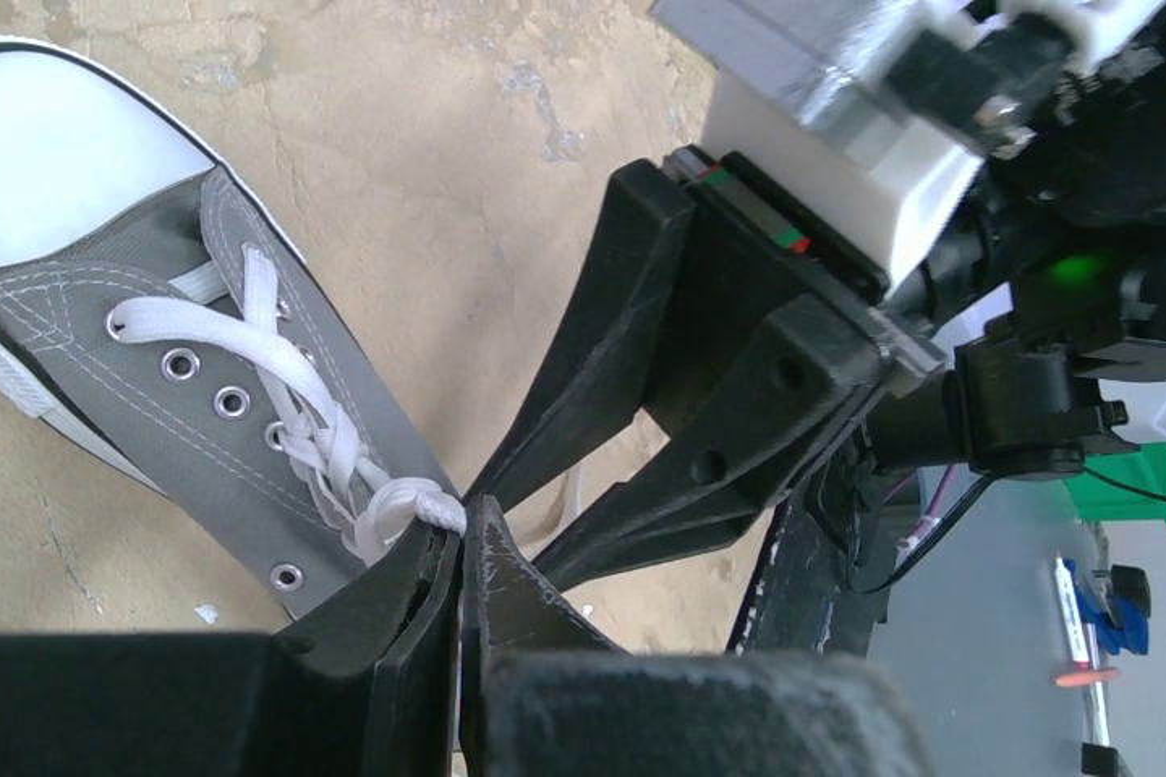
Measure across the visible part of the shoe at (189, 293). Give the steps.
True span ≈ 8.2 cm
Endpoints: (49, 422), (271, 219)
Span in pixels = √((271 − 49)² + (422 − 219)²) = 301 px
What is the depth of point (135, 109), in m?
0.19
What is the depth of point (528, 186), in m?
0.33
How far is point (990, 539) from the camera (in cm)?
62.3
